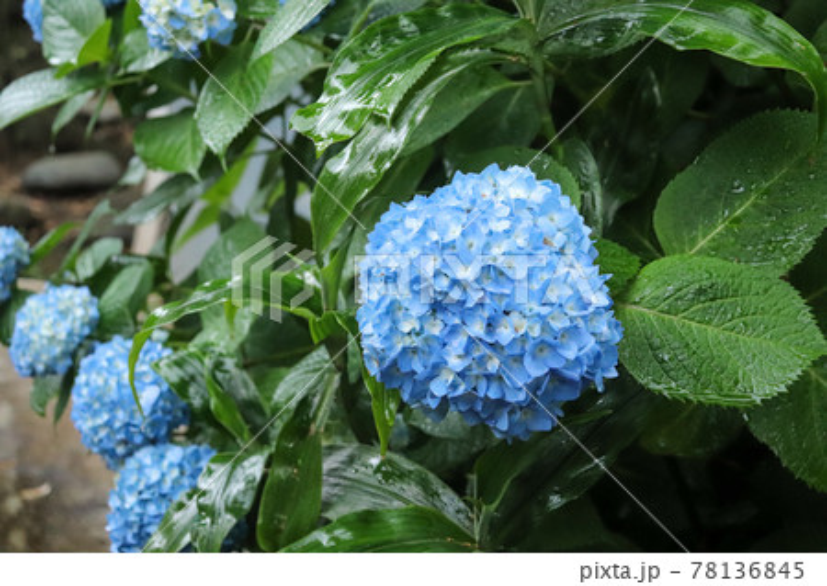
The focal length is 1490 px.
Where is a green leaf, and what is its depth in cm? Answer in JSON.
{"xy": [377, 151], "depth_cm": 88.0}
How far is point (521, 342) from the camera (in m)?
0.80
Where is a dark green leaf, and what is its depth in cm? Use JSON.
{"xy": [388, 533], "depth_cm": 93.9}
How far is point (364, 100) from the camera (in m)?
0.85
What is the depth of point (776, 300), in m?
0.85
